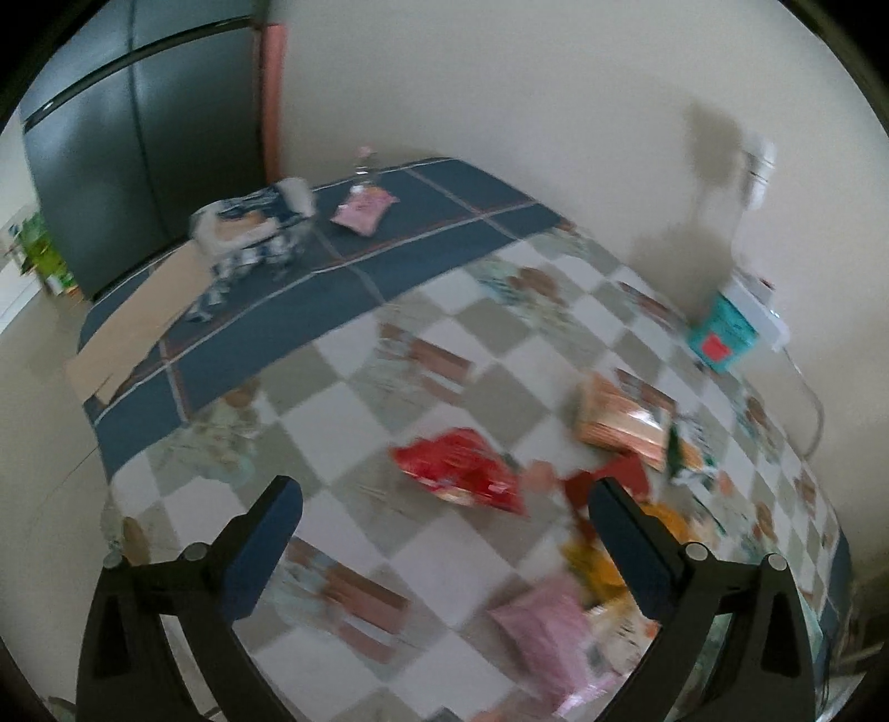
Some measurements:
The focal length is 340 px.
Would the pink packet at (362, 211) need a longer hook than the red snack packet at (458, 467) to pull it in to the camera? Yes
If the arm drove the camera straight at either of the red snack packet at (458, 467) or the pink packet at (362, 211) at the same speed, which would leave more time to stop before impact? The pink packet
